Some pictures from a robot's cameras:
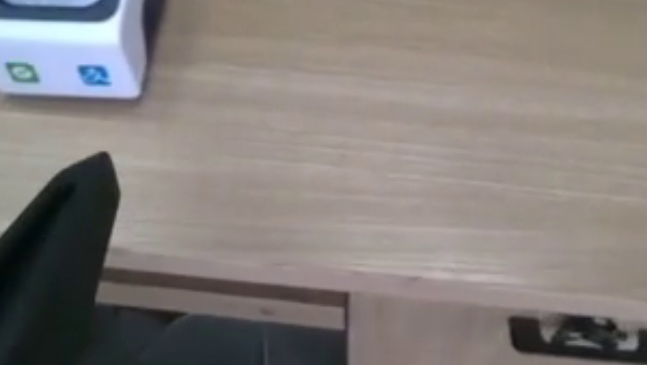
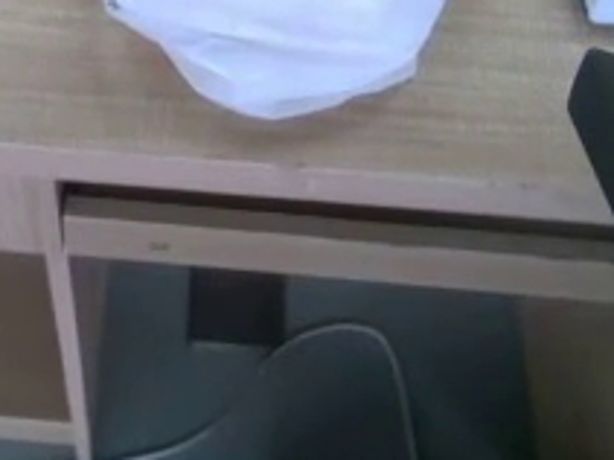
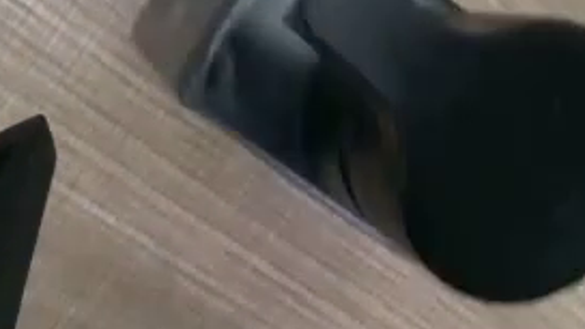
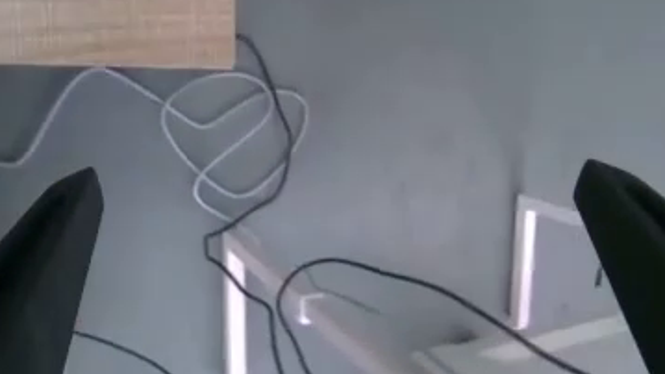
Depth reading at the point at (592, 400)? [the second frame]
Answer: The point at (592, 400) sits about 105.7 centimeters away.
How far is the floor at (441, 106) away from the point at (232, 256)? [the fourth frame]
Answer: Straight line: 55.9 centimeters.
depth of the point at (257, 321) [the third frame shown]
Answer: Roughly 22.4 centimeters.
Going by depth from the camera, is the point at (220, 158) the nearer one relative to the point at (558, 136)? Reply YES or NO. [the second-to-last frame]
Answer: NO
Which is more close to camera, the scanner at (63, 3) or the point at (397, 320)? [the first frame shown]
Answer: It's the scanner at (63, 3).
